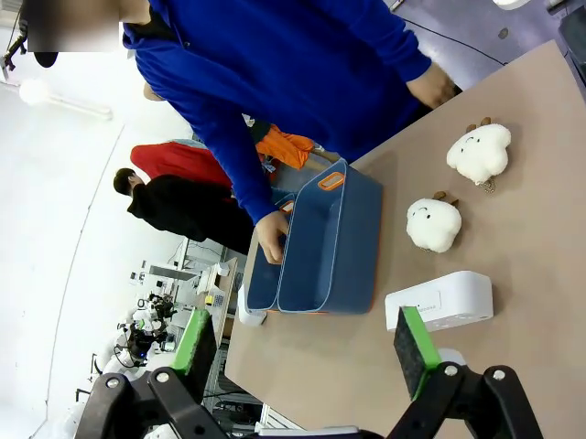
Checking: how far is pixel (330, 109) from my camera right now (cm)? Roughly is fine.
66 cm

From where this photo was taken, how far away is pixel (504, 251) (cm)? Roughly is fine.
34 cm

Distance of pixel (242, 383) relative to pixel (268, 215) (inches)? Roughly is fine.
22 in

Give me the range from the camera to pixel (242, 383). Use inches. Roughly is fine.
37 in

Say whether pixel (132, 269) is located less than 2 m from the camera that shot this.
No

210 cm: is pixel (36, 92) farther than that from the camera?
Yes

